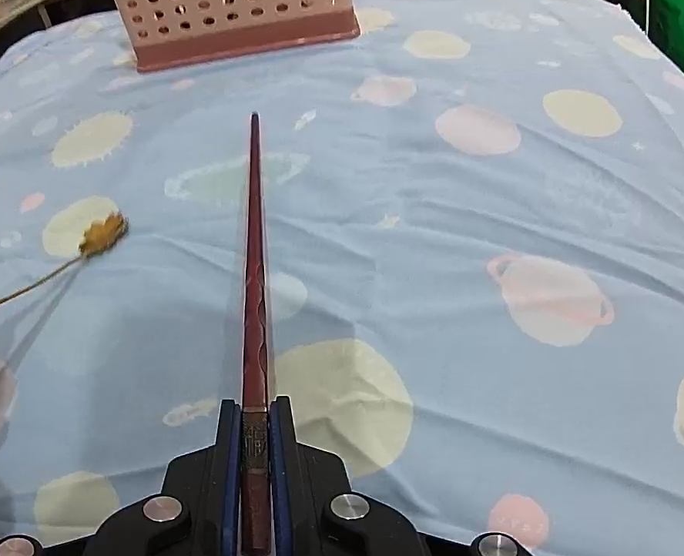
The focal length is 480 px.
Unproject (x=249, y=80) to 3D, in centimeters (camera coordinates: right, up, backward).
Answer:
(-5.9, 13.6, -30.4)

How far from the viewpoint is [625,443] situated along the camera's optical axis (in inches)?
5.25

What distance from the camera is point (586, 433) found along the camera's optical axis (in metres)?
0.138

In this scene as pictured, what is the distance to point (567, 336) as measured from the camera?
162mm

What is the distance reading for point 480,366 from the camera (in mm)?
157

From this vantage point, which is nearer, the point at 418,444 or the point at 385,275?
the point at 418,444

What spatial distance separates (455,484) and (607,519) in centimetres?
5.3

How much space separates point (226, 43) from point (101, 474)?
1.050 feet

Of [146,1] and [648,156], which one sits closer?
[648,156]

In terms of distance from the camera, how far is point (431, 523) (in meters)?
0.125

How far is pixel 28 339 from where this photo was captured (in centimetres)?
17.6

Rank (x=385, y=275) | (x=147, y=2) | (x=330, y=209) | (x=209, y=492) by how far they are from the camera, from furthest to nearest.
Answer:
(x=147, y=2), (x=330, y=209), (x=385, y=275), (x=209, y=492)

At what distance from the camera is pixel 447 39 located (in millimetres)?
329

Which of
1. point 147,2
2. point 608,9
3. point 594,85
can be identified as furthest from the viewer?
point 608,9

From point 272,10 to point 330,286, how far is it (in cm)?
25.0

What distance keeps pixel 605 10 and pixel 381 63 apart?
0.327m

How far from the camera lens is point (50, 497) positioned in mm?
130

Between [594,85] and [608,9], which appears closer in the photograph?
[594,85]

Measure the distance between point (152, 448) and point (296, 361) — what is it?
5.8cm

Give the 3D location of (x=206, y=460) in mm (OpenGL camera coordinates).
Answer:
(-27, -37, -89)

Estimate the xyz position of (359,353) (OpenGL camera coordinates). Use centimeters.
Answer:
(0.6, -2.6, -16.4)

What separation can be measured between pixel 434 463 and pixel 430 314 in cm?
5.5

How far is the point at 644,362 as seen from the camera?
15.2 centimetres
